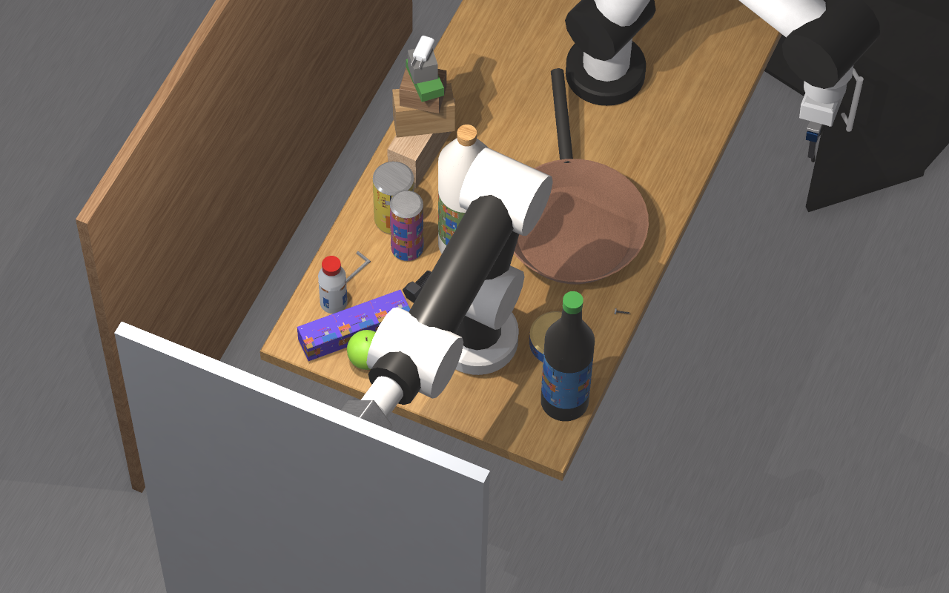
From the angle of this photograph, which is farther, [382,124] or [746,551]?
[382,124]

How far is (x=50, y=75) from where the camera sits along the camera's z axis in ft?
17.541

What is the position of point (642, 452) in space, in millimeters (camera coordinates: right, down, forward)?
(312, 290, 4906)

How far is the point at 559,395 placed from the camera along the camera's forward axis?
13.374 ft

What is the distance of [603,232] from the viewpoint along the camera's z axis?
432.5 cm

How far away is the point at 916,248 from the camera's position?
515.1cm

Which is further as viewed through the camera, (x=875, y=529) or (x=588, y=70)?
(x=875, y=529)

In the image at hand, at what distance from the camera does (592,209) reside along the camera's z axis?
434.9 centimetres

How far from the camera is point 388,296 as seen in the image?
421.3cm

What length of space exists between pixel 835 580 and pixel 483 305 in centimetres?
110.0

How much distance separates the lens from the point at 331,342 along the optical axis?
164.38 inches

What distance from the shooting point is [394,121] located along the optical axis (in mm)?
4341

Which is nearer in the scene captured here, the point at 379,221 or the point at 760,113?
the point at 379,221

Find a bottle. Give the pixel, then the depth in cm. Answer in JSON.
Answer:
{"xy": [332, 285], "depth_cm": 417.1}

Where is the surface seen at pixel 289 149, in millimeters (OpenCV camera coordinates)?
(-345, -274, 4924)

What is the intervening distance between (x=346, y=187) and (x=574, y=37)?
0.961 meters

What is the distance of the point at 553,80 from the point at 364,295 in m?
0.496

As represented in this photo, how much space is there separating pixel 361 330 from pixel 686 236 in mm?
1167

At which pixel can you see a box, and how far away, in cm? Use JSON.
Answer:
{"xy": [346, 325], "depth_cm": 418.4}
